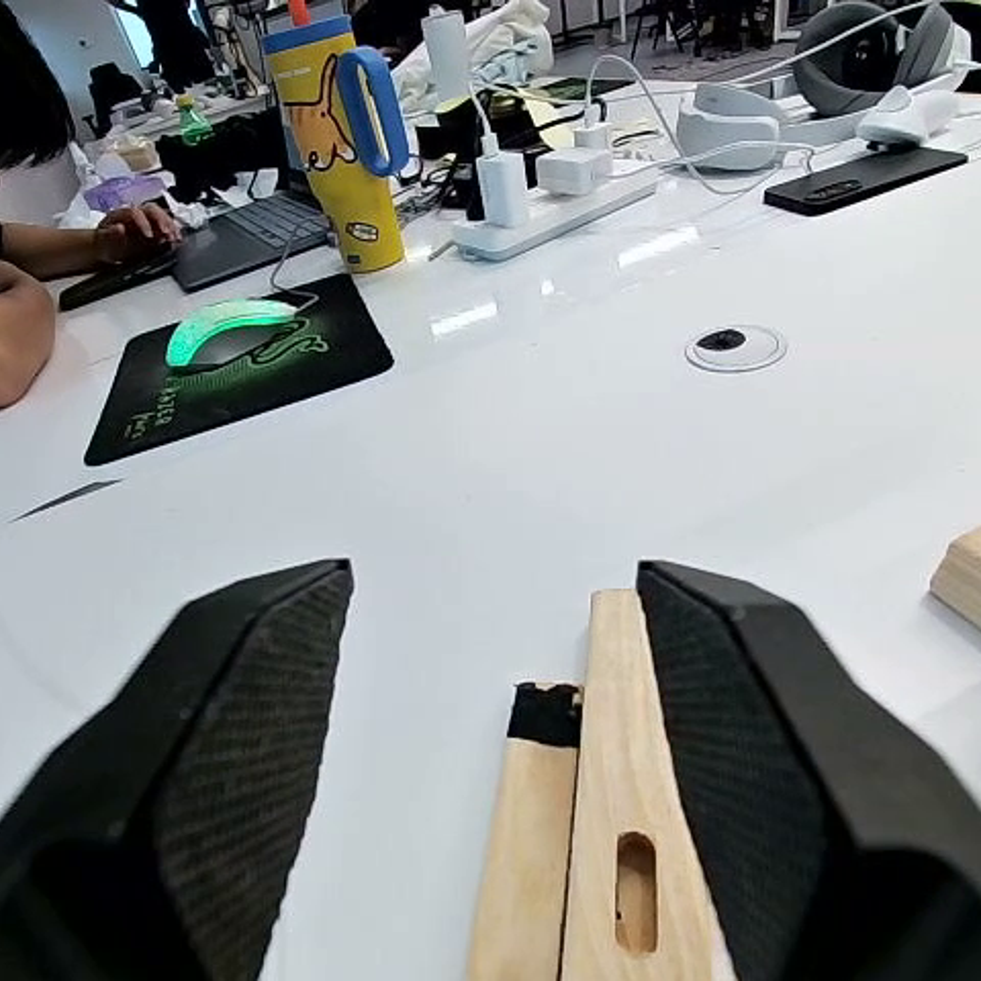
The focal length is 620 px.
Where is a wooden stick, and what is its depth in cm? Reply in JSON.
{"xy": [526, 869], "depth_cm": 17.9}
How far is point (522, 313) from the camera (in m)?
0.509
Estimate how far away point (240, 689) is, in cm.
6.6
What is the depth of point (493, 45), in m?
1.383
